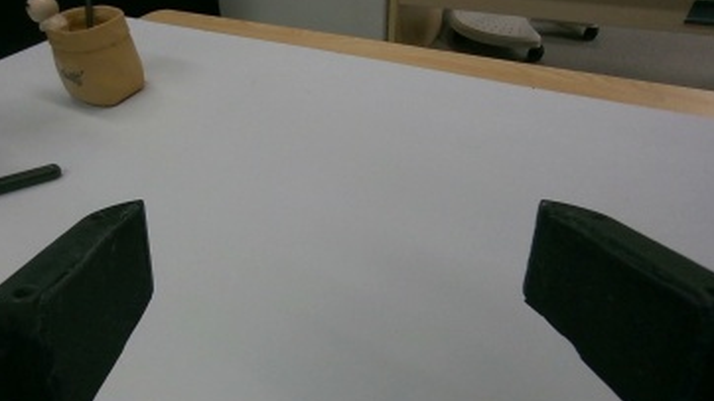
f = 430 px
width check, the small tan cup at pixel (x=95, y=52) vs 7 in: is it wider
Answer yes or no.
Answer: no
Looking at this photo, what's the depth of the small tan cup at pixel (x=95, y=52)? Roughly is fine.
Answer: Along the camera's viewing axis, the small tan cup at pixel (x=95, y=52) is 39 cm out.
